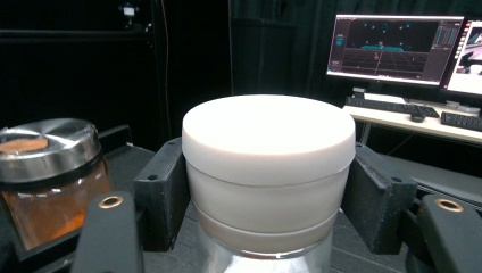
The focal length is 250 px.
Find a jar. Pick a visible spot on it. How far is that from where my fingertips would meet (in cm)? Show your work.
Where the fingertips would meet: at (260, 150), depth ≈ 11.2 cm
Jar: at (267, 171), depth ≈ 6.2 cm
Ahead = object depth - fingertip depth = 6.2 - 11.2 = -5.0 cm
Right of the fingertips ≈ -0.2 cm
Down from the fingertips ≈ 0.2 cm
Straight-line distance = √(ahead² + right² + down²) = √((-5.0)² + (-0.2)² + 0.2²) = 5.0 cm
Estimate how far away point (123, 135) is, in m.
0.358
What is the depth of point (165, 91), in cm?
124.8
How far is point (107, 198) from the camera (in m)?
0.069
